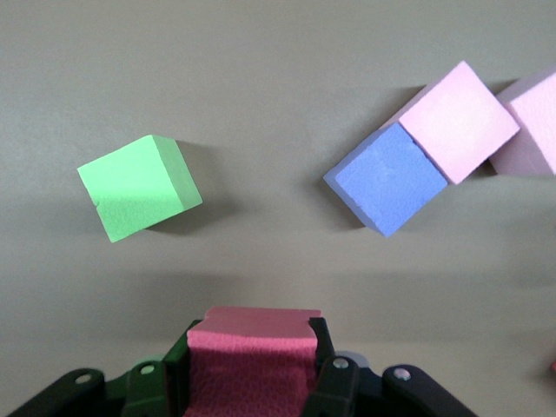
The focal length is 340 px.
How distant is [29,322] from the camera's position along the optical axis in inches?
12.18

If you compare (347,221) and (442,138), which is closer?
(442,138)

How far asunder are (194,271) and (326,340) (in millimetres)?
193

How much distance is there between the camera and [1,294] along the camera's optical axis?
30.7 centimetres

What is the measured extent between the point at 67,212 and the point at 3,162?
70 millimetres

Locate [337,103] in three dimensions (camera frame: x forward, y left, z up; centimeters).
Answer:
(28.5, -4.9, 9.0)

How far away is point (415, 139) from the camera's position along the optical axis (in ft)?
0.763

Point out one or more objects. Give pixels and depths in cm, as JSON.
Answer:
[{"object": "deep pink block", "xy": [252, 361], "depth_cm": 12.0}, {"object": "green block", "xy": [140, 187], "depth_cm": 23.3}, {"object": "purple block", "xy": [388, 179], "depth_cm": 23.5}]

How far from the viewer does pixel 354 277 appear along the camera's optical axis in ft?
0.984

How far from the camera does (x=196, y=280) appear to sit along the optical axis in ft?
0.993

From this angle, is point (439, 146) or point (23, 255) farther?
point (23, 255)

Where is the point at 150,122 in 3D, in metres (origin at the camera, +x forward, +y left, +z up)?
(0.289, 0.112, 0.075)

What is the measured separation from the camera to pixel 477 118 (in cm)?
22.9

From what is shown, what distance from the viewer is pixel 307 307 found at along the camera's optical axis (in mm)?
303

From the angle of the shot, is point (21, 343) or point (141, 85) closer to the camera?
point (141, 85)

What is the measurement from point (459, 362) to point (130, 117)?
1.206ft

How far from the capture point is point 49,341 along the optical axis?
0.311m
